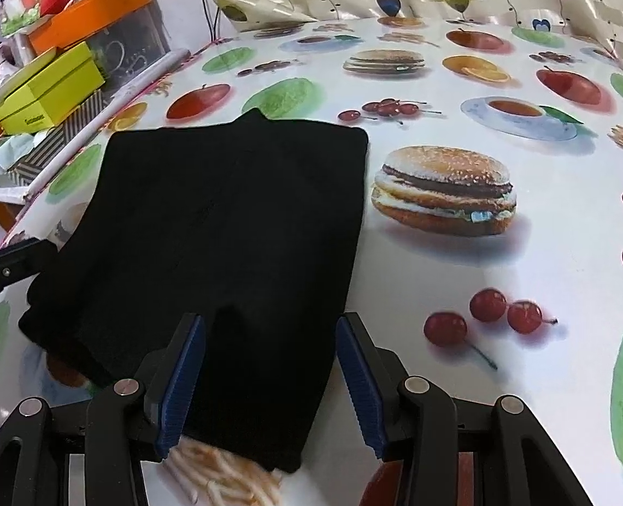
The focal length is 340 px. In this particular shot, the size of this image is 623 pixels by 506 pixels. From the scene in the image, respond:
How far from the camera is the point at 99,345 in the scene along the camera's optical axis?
0.535ft

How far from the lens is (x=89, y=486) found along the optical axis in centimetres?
4.0

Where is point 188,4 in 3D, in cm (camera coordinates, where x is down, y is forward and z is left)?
(-52.9, 53.4, 24.3)

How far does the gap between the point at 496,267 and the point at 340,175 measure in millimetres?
111

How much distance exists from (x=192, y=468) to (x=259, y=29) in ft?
2.147

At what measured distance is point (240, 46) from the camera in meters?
0.478

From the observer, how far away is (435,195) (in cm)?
19.5

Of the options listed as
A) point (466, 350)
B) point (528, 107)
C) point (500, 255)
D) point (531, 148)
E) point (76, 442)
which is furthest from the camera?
point (528, 107)

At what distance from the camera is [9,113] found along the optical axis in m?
0.412

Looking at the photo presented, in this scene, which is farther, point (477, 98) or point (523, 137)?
point (477, 98)

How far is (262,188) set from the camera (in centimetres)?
20.7

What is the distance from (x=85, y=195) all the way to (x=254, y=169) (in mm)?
205

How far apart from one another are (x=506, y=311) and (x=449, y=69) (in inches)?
10.80

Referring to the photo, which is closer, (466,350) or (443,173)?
(466,350)

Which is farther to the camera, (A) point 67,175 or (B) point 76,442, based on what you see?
(A) point 67,175

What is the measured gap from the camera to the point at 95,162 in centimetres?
32.6

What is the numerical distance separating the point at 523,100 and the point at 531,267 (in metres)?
0.189

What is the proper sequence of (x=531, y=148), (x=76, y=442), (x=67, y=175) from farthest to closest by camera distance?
(x=67, y=175)
(x=531, y=148)
(x=76, y=442)

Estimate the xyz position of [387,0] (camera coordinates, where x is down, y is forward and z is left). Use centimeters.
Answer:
(-41.6, 43.5, -14.4)

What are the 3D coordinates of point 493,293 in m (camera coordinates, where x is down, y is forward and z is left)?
(0.021, 0.149, -0.091)

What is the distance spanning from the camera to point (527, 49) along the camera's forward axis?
1.026 feet

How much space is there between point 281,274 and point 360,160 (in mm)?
101

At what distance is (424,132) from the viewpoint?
23.4 centimetres
